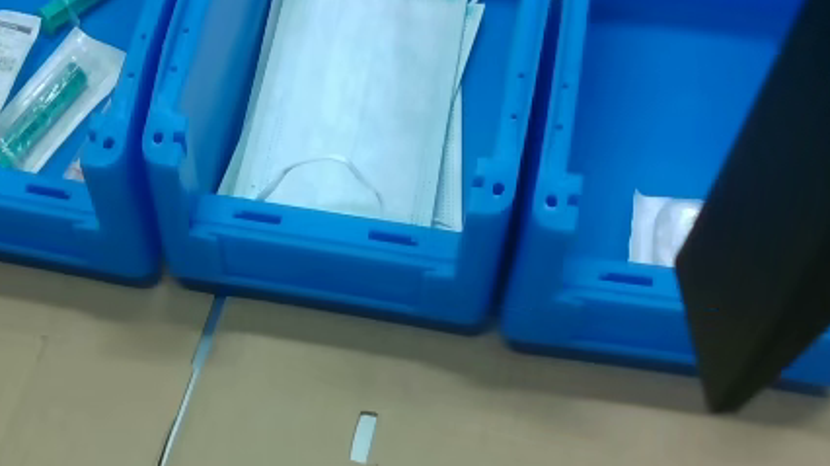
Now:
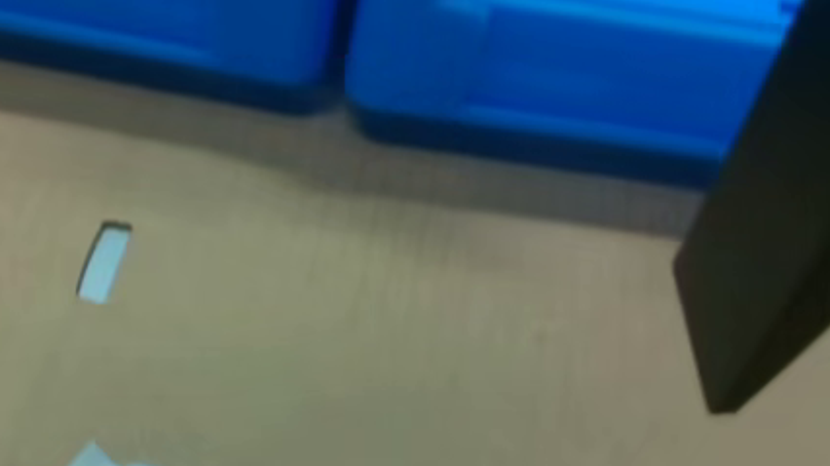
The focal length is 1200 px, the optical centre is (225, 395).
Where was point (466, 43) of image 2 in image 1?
[571, 315]
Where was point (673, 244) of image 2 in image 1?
[695, 418]
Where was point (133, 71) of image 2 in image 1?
[369, 309]
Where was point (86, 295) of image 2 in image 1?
[355, 458]
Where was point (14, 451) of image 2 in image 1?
out of view
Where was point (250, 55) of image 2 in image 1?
[444, 312]
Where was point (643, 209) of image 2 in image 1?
[684, 395]
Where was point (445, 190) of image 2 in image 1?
[561, 384]
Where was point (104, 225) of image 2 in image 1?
[361, 413]
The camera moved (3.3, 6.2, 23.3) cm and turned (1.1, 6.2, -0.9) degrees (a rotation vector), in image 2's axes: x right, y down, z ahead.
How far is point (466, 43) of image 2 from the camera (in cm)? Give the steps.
In image 1: (571, 315)
Lens distortion: small
Corrected for the turn = (571, 315) rotated by (-1.1, -6.2, 0.9) degrees = (435, 344)
Parallax in y = 344 − 43 = 301 px
Pixels from centre = 344 − 395 = -51 px
Depth = (focal length × move down − pixels from centre × move ahead) / parallax = (1200 × 6.2 − (-51) × 23.3) / 301 = (7440 − (-1188.3)) / 301 = 8628.3 / 301 = 28.7 cm
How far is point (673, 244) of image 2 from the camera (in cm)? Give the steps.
In image 1: (695, 418)
Lens distortion: small
Corrected for the turn = (695, 418) rotated by (-1.1, -6.2, 0.9) degrees = (550, 446)
Parallax in y = 446 − 244 = 202 px
Pixels from centre = 446 − 395 = 51 px
Depth = (focal length × move down − pixels from centre × move ahead) / parallax = (1200 × 6.2 − 51 × 23.3) / 202 = (7440 − 1188.3) / 202 = 6251.7 / 202 = 30.9 cm
